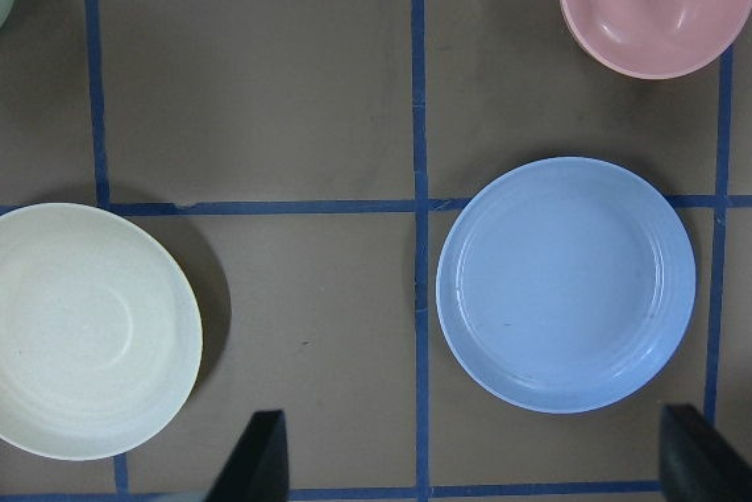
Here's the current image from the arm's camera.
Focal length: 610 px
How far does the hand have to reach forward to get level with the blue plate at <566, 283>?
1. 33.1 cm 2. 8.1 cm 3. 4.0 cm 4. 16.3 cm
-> 1
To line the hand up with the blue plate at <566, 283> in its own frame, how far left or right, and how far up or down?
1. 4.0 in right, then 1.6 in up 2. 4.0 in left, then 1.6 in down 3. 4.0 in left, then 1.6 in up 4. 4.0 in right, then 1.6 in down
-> 4
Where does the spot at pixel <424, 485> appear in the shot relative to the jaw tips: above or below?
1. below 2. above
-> 1
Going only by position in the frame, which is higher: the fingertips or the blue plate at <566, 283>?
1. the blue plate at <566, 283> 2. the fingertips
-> 1
